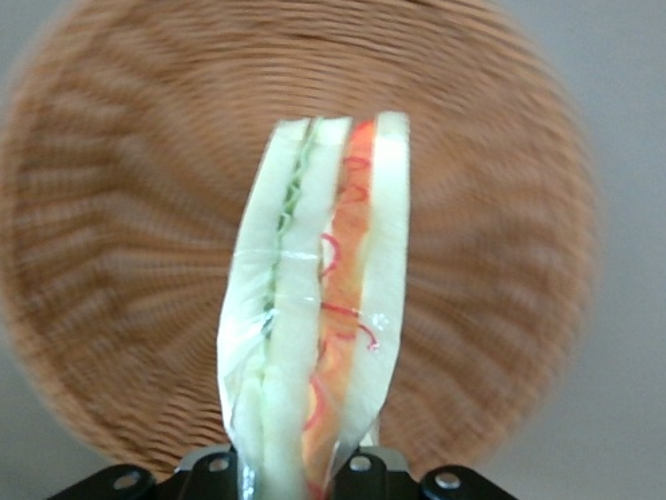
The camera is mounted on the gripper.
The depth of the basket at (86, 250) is 29.1 cm.
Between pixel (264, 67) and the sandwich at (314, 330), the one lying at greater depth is pixel (264, 67).
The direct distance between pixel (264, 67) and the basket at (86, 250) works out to 14.1 cm.
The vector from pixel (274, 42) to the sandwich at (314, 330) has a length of 19.1 cm.
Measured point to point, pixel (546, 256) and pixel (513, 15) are 12.9 cm apart.
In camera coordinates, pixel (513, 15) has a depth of 27.3 cm.
